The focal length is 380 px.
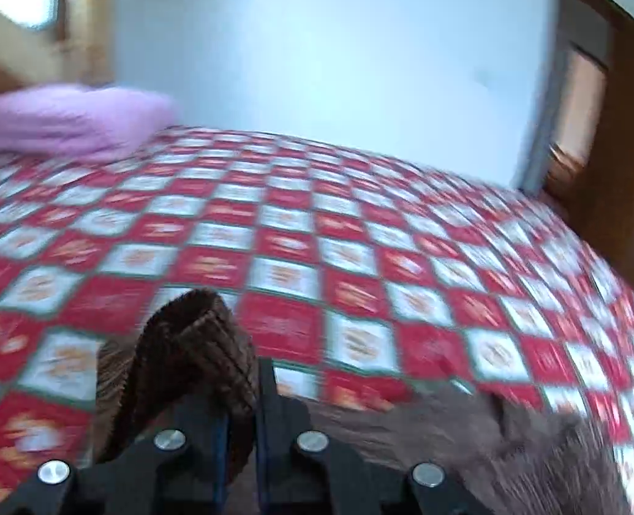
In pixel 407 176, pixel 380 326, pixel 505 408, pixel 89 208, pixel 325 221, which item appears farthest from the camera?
pixel 407 176

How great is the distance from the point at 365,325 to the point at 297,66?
1.75 meters

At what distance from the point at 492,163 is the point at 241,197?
79.52 inches

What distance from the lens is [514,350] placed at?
45.2cm

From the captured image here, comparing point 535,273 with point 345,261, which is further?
point 535,273

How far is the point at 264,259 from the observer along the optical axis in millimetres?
503

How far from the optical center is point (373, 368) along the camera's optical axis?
38.4 cm

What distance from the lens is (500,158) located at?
84.81 inches

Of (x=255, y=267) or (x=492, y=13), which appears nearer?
(x=255, y=267)

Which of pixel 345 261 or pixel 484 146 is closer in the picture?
pixel 345 261

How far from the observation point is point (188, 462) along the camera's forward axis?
0.07m

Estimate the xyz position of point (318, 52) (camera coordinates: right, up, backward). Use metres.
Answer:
(0.054, 1.080, -1.787)

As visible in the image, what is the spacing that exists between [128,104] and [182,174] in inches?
12.23

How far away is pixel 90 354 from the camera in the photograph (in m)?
0.30

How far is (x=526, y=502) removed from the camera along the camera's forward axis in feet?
0.82

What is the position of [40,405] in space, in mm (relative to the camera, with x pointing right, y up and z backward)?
(-224, -125, -231)

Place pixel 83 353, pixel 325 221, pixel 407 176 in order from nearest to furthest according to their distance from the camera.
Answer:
pixel 83 353 → pixel 325 221 → pixel 407 176

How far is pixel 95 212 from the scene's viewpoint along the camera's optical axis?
0.52 m

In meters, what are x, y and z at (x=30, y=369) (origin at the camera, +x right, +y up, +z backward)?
(-0.254, -0.102, -0.256)

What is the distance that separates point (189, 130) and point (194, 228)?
670 millimetres

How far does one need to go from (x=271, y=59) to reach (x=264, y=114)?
312 millimetres

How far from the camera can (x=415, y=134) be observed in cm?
205.3

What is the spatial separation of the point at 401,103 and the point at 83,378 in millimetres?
2069
